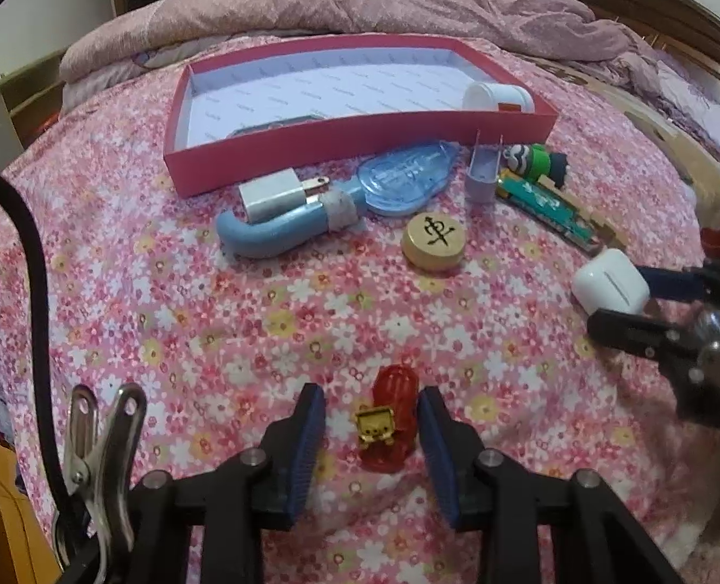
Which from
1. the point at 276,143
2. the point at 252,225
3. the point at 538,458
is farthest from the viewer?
the point at 276,143

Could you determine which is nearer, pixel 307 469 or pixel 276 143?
pixel 307 469

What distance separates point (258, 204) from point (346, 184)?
42 mm

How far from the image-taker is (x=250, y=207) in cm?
14.2

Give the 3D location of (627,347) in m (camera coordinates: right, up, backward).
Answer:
(0.123, -0.024, -0.116)

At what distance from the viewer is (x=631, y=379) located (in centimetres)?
12.8

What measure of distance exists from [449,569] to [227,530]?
0.269 ft

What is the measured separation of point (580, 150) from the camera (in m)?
0.23

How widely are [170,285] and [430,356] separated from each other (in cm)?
12.5

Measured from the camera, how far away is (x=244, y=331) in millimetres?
135

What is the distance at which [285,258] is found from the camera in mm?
155

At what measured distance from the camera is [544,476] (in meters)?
0.06

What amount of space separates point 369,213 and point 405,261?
3.4 cm

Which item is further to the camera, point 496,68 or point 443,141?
point 496,68

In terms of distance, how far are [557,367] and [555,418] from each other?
0.02m

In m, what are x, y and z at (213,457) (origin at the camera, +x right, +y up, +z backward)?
(-0.057, -0.063, -0.108)

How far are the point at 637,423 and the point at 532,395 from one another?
0.07 metres

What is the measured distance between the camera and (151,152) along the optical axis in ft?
0.64

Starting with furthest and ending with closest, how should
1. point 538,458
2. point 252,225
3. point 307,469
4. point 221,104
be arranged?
point 221,104 → point 252,225 → point 538,458 → point 307,469

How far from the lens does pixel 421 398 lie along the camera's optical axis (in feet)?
0.35

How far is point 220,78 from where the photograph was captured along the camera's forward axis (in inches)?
9.78

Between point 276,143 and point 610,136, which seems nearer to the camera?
point 276,143

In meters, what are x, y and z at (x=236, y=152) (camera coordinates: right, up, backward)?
(-0.068, 0.077, -0.162)
